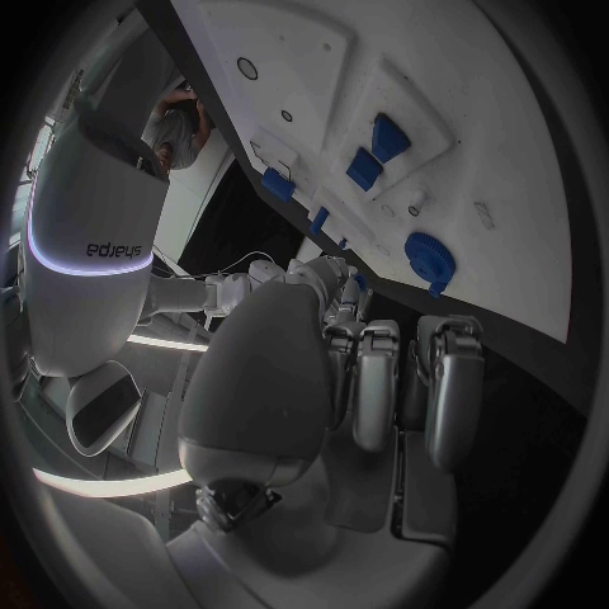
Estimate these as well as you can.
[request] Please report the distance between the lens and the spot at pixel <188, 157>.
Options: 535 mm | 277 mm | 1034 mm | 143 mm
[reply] 1034 mm
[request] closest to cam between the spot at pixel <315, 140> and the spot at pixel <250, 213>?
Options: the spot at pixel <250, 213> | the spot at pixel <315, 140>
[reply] the spot at pixel <315, 140>
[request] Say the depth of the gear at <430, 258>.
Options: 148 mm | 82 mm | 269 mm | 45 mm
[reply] 148 mm
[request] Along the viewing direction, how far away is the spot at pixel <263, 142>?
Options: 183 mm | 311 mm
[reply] 183 mm
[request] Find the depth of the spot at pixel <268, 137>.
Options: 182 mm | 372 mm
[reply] 182 mm
